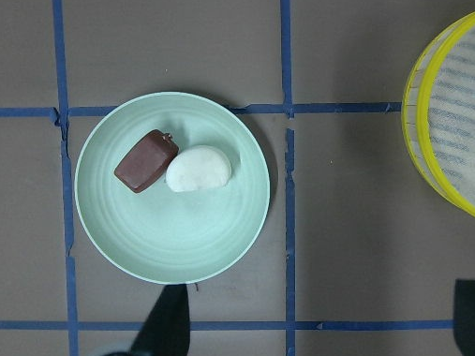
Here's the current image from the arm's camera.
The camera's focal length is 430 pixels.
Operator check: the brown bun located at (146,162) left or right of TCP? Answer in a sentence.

Compared with the jaws, the brown bun located at (146,162) is off to the left.

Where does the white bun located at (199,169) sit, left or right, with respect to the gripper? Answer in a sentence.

With the gripper as reference, the white bun located at (199,169) sits to the left.

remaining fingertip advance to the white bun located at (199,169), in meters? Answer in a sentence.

Projected onto the approach axis, the distance from the fingertips to the white bun located at (199,169) comes to 0.272 meters.

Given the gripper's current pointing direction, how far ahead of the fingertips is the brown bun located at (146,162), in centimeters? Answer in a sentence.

The fingertips would come level with the brown bun located at (146,162) after a forward move of 27.0 centimeters.

